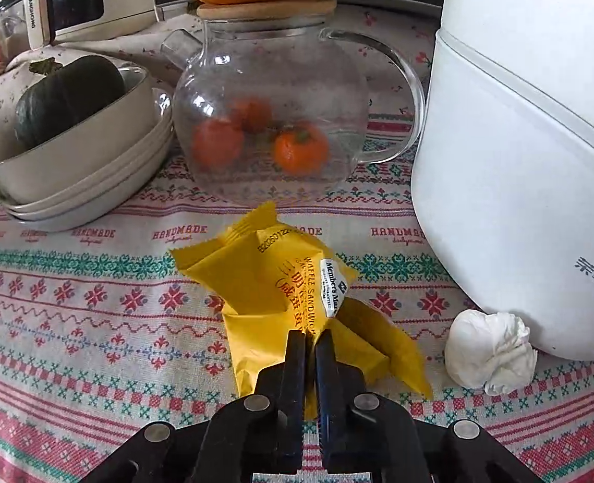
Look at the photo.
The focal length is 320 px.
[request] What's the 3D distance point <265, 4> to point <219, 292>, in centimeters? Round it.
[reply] I get 14cm.
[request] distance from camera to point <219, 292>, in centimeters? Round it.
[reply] Point <219, 292> sits about 13cm away.
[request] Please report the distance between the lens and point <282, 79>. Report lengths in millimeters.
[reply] 167mm or so.
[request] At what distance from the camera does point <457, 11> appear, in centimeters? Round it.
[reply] It's about 10cm away.
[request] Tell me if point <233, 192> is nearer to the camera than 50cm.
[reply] Yep
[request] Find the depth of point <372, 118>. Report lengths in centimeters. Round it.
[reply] That's 29cm.
